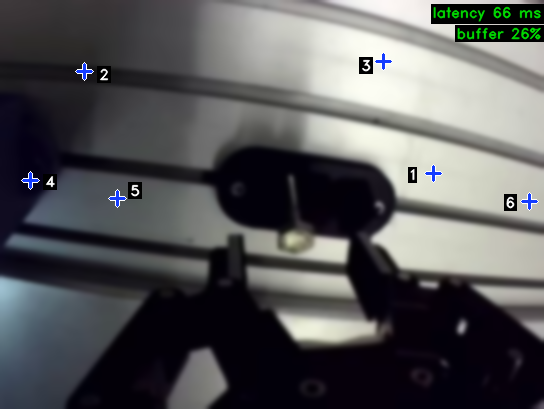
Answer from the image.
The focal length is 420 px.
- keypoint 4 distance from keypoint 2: 0.068m
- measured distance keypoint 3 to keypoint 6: 0.155m
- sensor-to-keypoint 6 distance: 0.261m
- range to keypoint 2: 0.199m
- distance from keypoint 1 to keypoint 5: 0.189m
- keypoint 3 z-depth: 0.210m
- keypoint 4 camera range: 0.204m
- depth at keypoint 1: 0.242m
